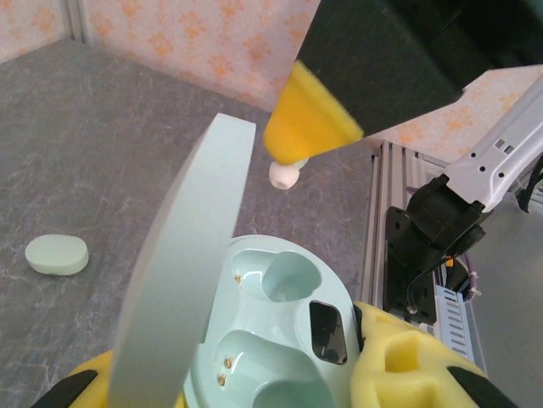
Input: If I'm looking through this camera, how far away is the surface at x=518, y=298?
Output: 50.1 cm
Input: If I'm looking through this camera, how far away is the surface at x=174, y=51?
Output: 72.8 cm
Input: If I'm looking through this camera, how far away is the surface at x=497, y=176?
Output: 35.4 cm
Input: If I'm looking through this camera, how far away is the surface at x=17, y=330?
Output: 31.9 cm
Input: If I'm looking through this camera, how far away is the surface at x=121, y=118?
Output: 57.4 cm
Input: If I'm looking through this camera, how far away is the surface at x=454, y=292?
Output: 48.0 cm
